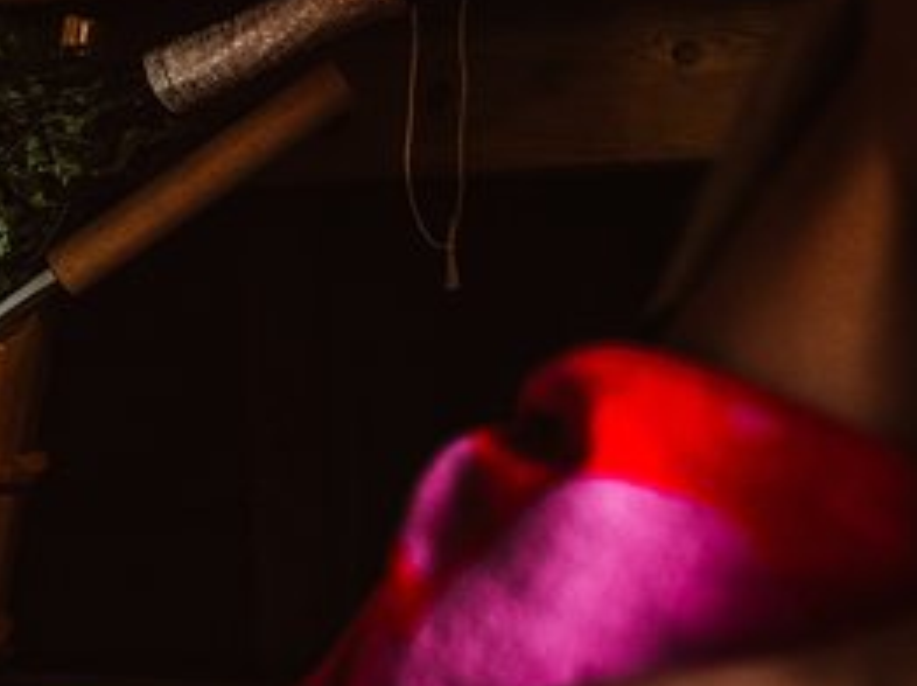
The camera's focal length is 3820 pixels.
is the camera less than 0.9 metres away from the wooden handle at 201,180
no
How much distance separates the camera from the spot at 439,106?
around 210 centimetres
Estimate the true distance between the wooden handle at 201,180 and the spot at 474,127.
around 15 centimetres
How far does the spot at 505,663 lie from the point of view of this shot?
around 124 centimetres
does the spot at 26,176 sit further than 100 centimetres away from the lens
yes
